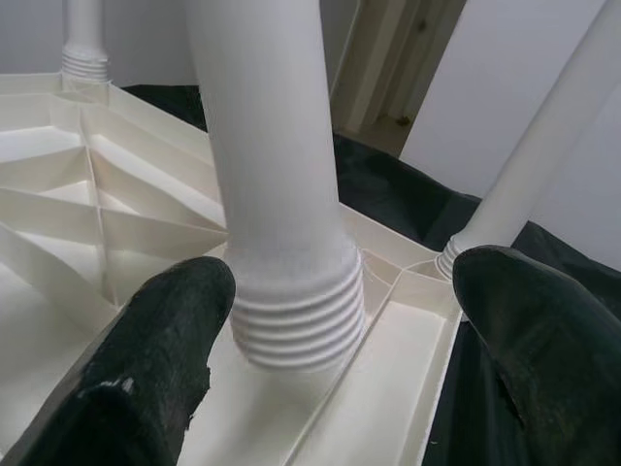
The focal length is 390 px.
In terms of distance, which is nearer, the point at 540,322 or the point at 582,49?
the point at 540,322

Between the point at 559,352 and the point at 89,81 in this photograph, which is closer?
the point at 559,352

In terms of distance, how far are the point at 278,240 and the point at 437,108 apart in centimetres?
51.5

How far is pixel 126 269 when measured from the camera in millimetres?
252

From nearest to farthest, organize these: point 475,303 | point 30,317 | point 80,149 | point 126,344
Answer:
point 126,344, point 475,303, point 30,317, point 80,149

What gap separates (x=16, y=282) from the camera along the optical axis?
8.63 inches

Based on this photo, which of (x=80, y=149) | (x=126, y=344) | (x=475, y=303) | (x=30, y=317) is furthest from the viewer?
(x=80, y=149)

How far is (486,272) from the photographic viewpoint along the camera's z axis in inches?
3.48

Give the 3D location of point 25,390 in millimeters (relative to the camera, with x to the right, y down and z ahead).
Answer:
(-128, 73, 172)

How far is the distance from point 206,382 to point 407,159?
1.797 ft

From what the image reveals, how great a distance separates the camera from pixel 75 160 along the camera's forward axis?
0.336 metres

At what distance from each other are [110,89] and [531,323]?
49.0 centimetres

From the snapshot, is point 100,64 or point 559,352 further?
point 100,64

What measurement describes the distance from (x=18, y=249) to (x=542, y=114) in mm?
336

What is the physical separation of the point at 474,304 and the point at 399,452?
140mm

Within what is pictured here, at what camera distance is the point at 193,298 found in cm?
7.7

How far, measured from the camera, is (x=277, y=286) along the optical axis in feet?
0.349

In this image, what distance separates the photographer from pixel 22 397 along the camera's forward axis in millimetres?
169

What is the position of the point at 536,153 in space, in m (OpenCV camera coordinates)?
(0.148, -0.049, 0.256)

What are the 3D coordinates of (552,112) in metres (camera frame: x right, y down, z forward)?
(0.153, -0.073, 0.247)

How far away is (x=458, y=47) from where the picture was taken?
1.721 feet

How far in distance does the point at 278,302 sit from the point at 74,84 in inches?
16.88

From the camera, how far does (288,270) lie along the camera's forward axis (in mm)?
107
